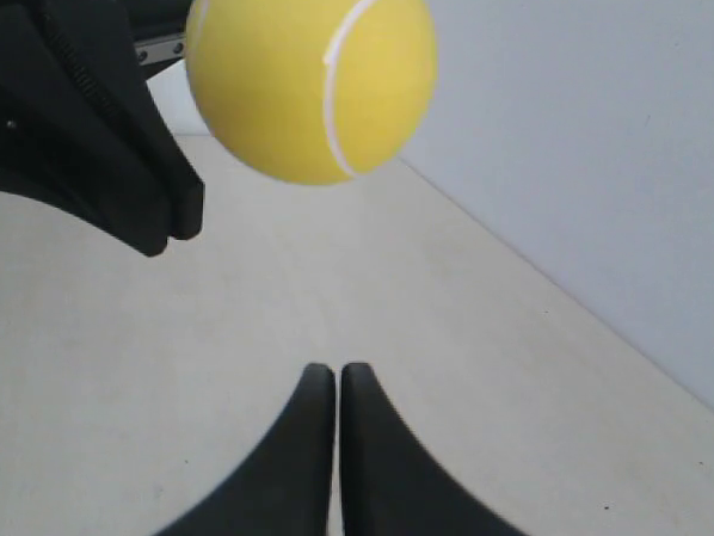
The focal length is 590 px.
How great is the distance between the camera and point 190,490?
320mm

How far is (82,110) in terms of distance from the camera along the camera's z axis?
140 millimetres

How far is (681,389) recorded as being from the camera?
17.51 inches

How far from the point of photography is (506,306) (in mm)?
518

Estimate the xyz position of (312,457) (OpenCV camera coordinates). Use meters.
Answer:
(-0.006, 0.026, 0.082)

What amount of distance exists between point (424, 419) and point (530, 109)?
333 mm

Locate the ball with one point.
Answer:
(311, 79)

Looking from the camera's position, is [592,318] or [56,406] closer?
[56,406]

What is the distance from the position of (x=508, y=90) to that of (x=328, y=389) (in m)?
0.55

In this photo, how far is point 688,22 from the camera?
413 millimetres

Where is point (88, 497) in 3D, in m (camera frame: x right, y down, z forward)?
(-0.138, 0.118, 0.309)

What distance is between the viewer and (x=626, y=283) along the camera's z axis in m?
0.49

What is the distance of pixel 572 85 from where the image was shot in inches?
20.32

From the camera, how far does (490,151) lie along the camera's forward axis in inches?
24.89

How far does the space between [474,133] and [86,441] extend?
0.49m

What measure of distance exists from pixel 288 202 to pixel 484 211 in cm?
21.9

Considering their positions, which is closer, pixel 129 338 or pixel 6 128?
pixel 6 128

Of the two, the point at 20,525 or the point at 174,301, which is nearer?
the point at 20,525
